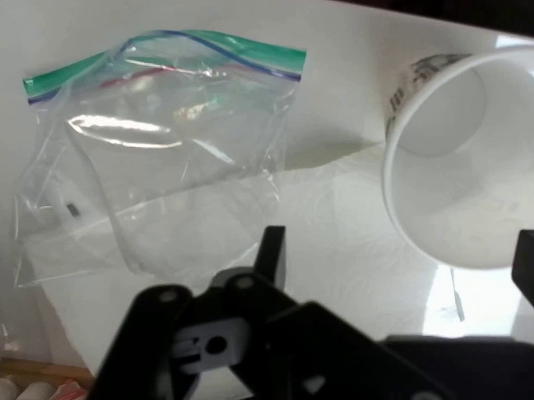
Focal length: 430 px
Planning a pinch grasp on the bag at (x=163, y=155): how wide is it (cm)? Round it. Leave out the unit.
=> 15
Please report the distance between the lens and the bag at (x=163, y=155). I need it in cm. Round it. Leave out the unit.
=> 28
